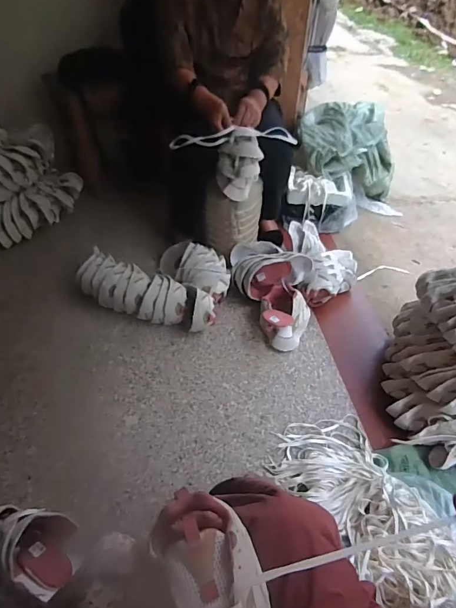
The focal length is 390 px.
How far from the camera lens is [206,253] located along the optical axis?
1366mm

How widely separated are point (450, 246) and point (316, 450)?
4.359 feet

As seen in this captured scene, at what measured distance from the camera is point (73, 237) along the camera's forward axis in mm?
1658

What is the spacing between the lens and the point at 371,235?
168.0 centimetres

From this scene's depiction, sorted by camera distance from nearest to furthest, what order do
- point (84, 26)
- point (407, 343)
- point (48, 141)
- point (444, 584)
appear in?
point (444, 584), point (407, 343), point (48, 141), point (84, 26)

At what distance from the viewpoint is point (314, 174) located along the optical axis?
1732mm

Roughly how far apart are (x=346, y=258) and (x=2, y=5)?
1.775m

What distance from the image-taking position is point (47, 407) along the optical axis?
1.095 m

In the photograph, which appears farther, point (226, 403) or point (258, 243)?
point (258, 243)

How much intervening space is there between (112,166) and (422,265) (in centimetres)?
134.3

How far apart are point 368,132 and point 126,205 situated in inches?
44.51

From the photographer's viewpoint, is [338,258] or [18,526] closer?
[18,526]

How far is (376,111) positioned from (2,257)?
6.233 ft

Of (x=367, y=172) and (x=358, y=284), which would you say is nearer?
(x=358, y=284)

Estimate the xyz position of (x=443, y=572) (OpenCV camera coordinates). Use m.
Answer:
(0.444, 0.552, 0.721)

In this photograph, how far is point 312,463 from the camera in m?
0.930

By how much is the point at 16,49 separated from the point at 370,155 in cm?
161.9

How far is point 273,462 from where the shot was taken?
3.171ft

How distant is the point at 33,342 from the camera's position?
1.261m

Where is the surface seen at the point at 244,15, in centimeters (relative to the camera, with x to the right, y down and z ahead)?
(5.6, -89.7, 138.4)

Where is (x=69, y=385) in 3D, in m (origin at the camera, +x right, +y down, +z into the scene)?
(-0.461, 0.244, 1.143)

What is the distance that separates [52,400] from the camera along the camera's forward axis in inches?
43.69

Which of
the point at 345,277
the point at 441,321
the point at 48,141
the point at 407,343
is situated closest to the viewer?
the point at 441,321
